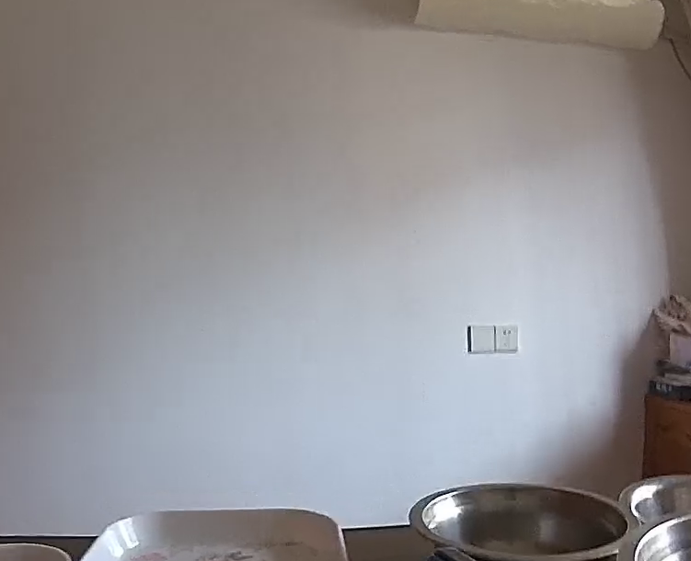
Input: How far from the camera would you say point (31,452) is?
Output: 193.5 cm
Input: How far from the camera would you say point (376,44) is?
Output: 212.6 cm
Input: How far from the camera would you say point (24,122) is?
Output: 199.8 cm
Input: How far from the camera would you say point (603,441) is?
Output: 212.5 cm
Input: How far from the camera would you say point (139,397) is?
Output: 198.4 cm
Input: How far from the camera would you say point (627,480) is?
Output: 212.6 cm
